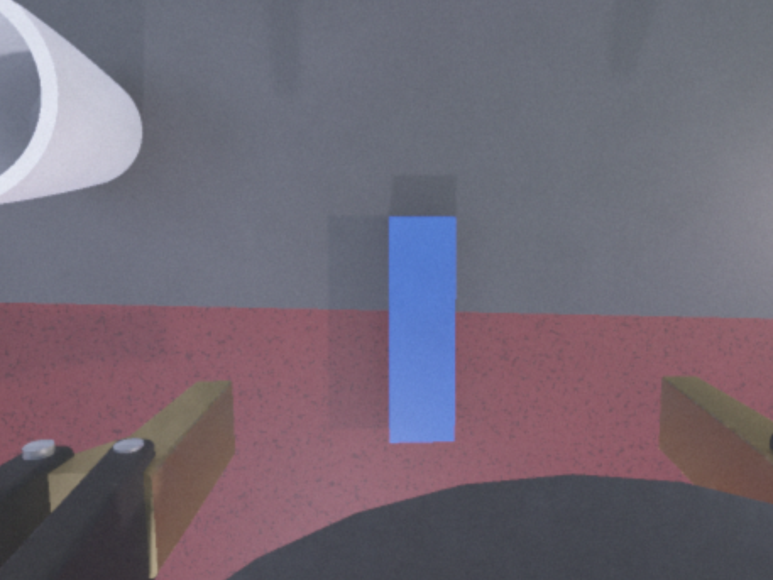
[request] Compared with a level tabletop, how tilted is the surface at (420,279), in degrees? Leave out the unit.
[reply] 0
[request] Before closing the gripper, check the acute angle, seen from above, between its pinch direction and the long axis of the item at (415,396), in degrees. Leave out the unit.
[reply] 90
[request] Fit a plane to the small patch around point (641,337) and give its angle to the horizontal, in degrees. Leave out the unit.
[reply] 0
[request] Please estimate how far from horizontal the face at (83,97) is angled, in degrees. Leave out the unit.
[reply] 85
